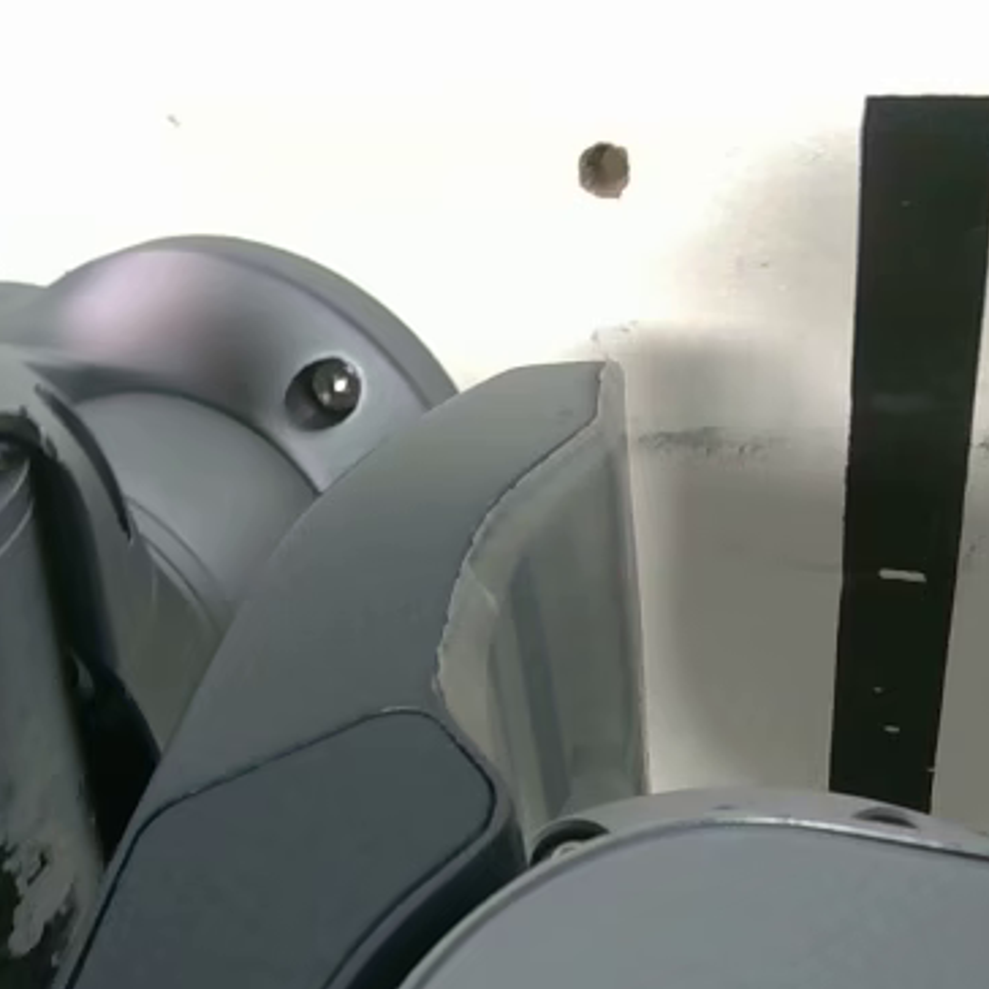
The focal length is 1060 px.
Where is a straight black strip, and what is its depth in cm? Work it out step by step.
Position in the image: (927, 172)
Edges: (848, 444), (965, 454)
Span in pixels = √((965 − 848)² + (454 − 444)²) = 117 px
True span ≈ 1.9 cm
Distance from the camera = focal length × true span ÷ span in pixels = 1060 × 1.9 ÷ 117 = 17.2 cm
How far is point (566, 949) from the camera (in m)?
0.057
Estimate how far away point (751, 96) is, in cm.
16.0
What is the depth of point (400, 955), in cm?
6.4
